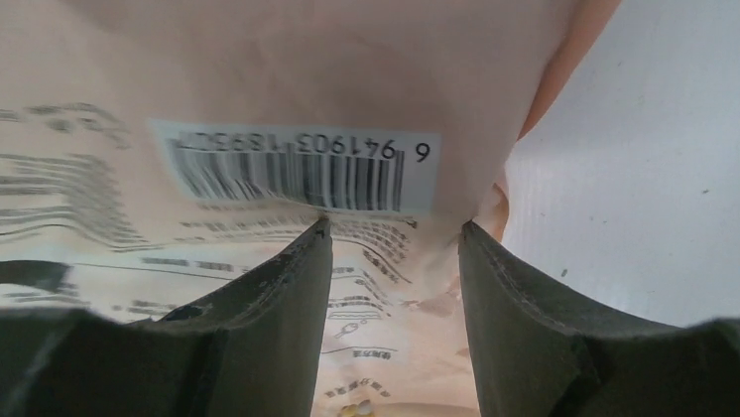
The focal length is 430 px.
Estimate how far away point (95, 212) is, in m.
0.153
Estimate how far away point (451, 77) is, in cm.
11.0
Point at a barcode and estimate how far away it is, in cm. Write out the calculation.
Pixel: (348, 183)
Edges: (175, 170), (402, 181)
Span in pixels = √((402 - 175)² + (181 - 170)²) = 227 px
Actual span ≈ 6.8 cm
Depth = focal length × actual span / span in pixels = 430 × 6.8 / 227 = 12.9 cm
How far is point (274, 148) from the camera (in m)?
0.116
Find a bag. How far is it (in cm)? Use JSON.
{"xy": [237, 91], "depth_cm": 10.8}
